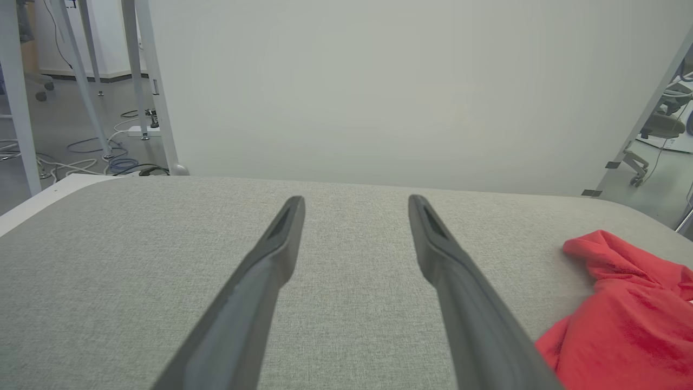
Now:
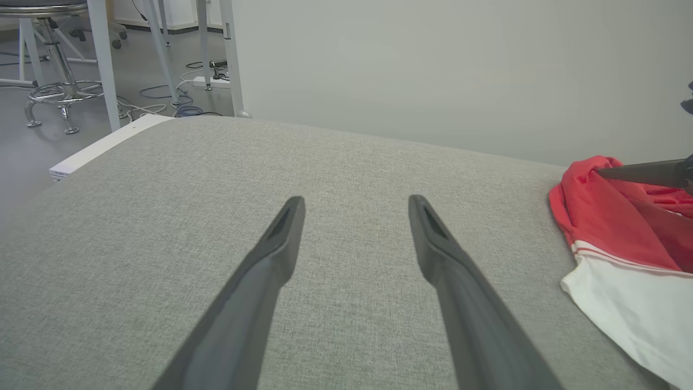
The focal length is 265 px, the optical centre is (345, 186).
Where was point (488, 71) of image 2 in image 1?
[409, 113]
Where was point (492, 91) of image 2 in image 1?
[416, 129]
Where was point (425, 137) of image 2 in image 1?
[363, 174]
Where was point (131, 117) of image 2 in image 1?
[55, 176]
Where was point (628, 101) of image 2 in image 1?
[530, 128]
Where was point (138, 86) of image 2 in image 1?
[65, 141]
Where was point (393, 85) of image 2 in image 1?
[327, 130]
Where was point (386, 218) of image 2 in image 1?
[313, 273]
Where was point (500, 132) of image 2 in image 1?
[429, 164]
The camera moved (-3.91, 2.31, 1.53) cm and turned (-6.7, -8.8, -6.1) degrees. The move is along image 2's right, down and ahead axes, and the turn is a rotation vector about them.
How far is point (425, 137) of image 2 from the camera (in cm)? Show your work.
Same point in image 1: (363, 174)
Lens distortion: small
Without the rotation = (363, 174) rotated by (6.7, 8.8, 6.1) degrees = (408, 146)
Disparity in x = 408 - 425 = -17 px
Pixels from centre = 408 - 345 = 63 px
Depth = (focal length * move right - pixels from centre * move ahead) / disparity = (265 * (-3.91) - 63 * 1.53) / (-17) = (-1036.15 - 96.39) / (-17) = -1132.54 / (-17) = 66.6 cm
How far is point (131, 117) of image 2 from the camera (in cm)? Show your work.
Same point in image 1: (55, 176)
Lens distortion: too large to triangulate
Depth by eye ~ 111.2 cm
